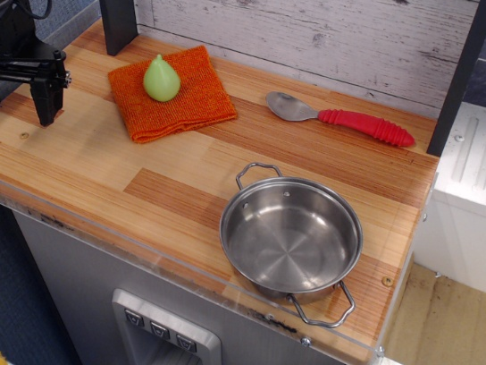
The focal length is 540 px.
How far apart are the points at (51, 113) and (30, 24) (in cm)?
7.1
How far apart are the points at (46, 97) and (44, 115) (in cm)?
2.3
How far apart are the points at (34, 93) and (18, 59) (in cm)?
2.9
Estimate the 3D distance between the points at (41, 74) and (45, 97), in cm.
1.9
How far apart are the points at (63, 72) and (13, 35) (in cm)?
4.5
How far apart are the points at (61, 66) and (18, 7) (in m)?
0.053
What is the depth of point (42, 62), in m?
0.423
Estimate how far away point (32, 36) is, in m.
0.429
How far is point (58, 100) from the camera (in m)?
0.458
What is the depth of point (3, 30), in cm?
39.2
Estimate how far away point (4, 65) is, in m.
0.431
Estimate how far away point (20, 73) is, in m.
0.425
